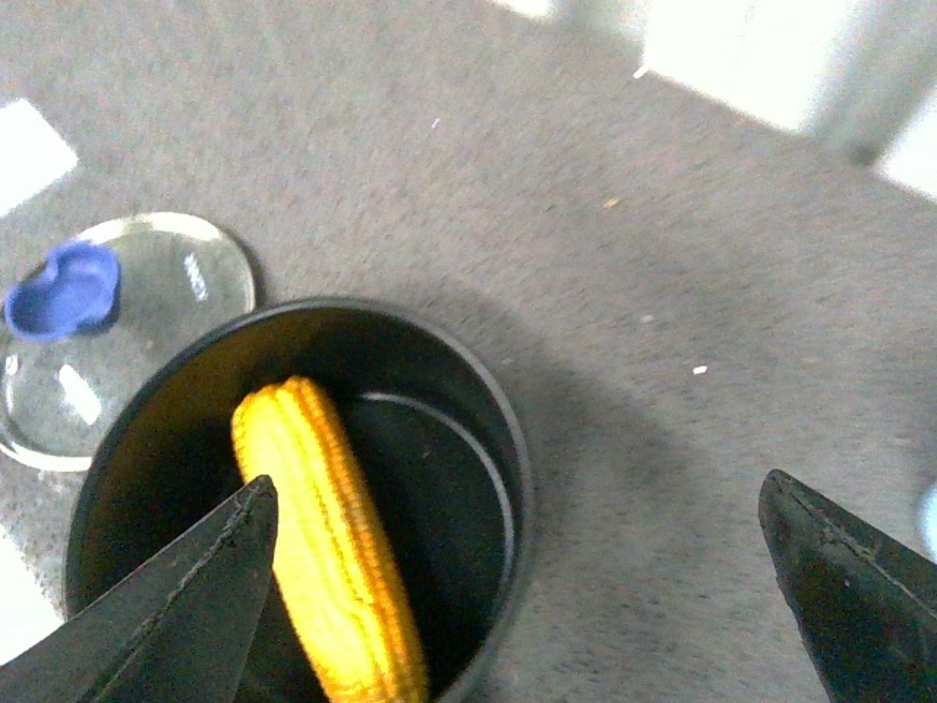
<question>Someone behind the camera has a finger on the corn. Should I tell them to slide it right or left to reach the blue knob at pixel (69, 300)?</question>
<answer>left</answer>
<question>Would the corn need a longer hook than the lid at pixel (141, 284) to pull it in to the camera?</question>
<answer>no</answer>
<question>If the corn stays put and the blue knob is nudged so they touch, which way is the blue knob nudged, left or right, as the camera sees it?</question>
<answer>right</answer>
